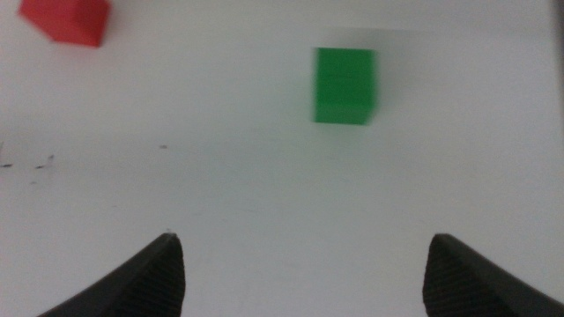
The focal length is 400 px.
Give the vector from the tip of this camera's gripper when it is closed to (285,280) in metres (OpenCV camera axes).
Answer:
(-0.004, 0.074, 0.223)

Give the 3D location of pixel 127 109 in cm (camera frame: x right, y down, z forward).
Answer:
(-14.5, -4.5, 37.4)

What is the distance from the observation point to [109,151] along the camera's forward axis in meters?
0.367

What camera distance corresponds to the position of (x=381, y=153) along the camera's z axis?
1.170 feet

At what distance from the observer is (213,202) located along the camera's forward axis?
1.169 ft

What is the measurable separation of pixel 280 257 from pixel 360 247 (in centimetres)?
7.0

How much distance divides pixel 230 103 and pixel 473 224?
0.240 metres

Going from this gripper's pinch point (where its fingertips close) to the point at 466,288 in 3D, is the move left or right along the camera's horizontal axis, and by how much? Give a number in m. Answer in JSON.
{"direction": "right", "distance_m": 0.037}

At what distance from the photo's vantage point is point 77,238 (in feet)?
1.166

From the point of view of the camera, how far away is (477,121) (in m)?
0.361

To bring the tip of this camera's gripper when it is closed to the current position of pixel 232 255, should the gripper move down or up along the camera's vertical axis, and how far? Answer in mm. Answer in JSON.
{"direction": "down", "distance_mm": 54}

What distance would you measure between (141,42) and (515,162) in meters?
0.361

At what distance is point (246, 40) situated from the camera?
38.3 centimetres

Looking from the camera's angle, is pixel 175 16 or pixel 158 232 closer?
pixel 158 232

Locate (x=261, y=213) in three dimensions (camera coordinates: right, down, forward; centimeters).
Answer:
(-1.9, 5.0, 35.2)

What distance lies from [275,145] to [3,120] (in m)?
0.255

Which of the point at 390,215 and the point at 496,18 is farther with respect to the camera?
the point at 496,18

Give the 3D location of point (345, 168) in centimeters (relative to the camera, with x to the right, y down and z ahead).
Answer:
(5.7, 1.0, 35.7)

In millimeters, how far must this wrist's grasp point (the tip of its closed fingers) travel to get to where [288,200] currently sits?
235

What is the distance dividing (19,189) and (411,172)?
352 mm

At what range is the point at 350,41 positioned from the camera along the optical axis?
379 millimetres

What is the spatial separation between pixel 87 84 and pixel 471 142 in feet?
1.173

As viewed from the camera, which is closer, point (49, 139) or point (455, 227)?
point (455, 227)

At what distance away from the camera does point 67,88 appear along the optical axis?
1.242 feet

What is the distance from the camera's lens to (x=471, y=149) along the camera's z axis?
356 millimetres
